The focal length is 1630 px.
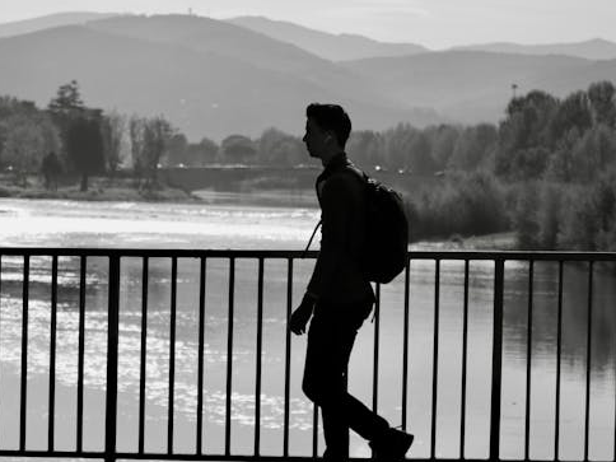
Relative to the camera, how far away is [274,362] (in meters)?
31.0

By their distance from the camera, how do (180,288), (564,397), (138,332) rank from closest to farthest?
1. (564,397)
2. (138,332)
3. (180,288)

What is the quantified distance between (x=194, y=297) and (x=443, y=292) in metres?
8.43

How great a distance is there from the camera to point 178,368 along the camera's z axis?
102 feet

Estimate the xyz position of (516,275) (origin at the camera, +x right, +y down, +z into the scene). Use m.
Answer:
(7.29, 1.56, 57.01)

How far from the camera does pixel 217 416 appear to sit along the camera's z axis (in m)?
25.7

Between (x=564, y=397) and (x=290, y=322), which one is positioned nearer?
(x=290, y=322)

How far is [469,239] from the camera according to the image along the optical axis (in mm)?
79653

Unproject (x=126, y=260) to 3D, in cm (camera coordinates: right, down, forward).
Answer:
(-653, 105, 5843)

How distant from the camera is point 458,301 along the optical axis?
4578 centimetres

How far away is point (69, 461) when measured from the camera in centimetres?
2327

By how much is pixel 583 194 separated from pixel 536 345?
3587 cm

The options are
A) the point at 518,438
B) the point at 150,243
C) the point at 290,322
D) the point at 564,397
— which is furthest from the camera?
the point at 150,243

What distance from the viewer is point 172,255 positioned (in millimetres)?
7696

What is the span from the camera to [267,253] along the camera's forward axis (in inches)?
306

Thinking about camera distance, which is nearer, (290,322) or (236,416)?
(290,322)

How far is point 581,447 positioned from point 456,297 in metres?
23.3

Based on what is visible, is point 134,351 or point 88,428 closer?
point 88,428

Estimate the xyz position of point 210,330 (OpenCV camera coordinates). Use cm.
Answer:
(-215, 219, 3590)

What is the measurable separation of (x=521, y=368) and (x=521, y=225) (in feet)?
145

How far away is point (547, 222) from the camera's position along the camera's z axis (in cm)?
7363

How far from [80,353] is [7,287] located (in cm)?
4218

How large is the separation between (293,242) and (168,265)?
15701 mm
